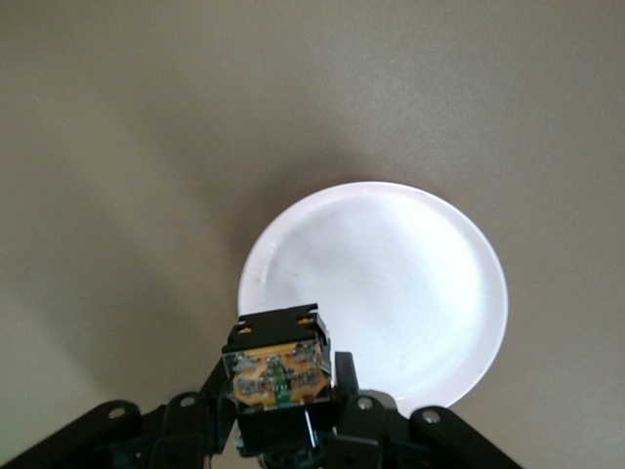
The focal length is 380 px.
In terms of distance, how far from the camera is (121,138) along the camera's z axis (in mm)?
268

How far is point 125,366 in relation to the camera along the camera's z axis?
1.017 feet

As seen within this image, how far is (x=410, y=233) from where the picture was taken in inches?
10.11

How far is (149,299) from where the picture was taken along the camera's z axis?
0.29 metres

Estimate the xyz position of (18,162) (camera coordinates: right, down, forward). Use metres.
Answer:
(-0.221, -0.055, 0.278)

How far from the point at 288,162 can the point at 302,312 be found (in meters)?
0.14

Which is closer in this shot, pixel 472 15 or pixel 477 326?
pixel 472 15

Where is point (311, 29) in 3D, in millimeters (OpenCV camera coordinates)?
(-2, -132, 240)

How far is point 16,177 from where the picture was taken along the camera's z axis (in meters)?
0.28

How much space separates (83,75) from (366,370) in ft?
0.96

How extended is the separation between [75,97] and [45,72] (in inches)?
1.01

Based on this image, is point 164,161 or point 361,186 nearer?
point 361,186

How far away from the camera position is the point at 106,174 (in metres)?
0.27

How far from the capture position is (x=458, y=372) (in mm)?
272

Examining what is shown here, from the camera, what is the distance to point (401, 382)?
0.928ft

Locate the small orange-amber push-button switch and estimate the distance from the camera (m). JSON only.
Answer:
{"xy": [277, 371], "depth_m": 0.131}

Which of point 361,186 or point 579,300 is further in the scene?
point 579,300

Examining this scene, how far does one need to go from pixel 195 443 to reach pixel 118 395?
0.28 meters
